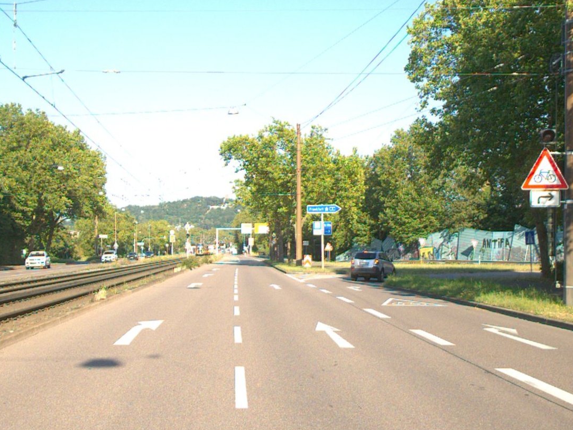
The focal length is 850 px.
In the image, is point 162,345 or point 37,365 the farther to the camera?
point 162,345

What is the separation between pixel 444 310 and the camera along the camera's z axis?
75.3 ft

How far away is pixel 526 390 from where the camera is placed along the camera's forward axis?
970 centimetres

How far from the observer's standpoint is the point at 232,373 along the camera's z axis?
10701mm

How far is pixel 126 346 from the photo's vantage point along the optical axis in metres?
13.5

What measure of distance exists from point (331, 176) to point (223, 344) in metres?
62.9

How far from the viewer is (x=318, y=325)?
58.2 ft

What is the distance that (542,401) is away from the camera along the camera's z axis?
9013 millimetres

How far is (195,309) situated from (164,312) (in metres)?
1.35

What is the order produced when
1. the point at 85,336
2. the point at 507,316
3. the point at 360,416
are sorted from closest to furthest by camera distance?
1. the point at 360,416
2. the point at 85,336
3. the point at 507,316

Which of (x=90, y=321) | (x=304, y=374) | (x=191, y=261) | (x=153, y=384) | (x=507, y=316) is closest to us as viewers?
(x=153, y=384)

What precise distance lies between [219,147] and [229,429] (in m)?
73.1

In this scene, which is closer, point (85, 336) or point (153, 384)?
point (153, 384)

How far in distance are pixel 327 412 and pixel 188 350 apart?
203 inches

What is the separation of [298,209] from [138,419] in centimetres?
6458

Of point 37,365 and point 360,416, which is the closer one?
point 360,416

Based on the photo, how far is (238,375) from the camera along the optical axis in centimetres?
1046

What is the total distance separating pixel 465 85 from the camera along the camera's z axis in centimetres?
4072

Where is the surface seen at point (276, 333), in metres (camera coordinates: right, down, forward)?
(-0.18, 2.11, 15.90)

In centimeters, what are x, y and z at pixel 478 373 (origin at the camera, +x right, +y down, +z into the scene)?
(246, 194, 1092)

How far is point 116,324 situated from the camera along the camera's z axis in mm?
17267

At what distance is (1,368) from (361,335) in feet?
23.3

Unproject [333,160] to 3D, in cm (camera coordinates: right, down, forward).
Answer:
(431, -473, 7799)
